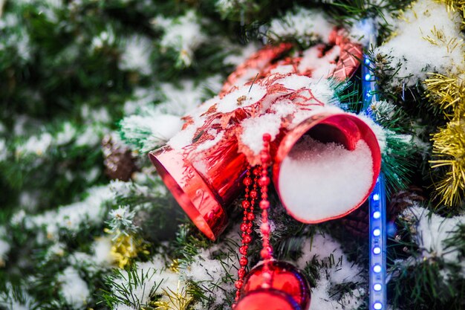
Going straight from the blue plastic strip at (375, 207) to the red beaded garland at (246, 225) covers 101 mm.
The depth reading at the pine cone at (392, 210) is 428 mm.
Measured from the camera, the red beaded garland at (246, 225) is 423 mm away.
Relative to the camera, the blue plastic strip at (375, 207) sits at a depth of 413 mm.
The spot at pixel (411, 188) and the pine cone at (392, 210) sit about 24 mm from each other.
